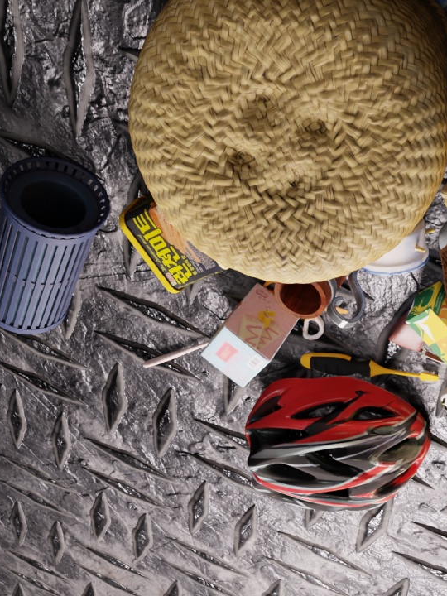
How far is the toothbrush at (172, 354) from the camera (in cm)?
118.7
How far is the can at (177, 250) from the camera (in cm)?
100.1
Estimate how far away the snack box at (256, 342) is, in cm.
104.4
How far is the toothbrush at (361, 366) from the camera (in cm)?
105.8
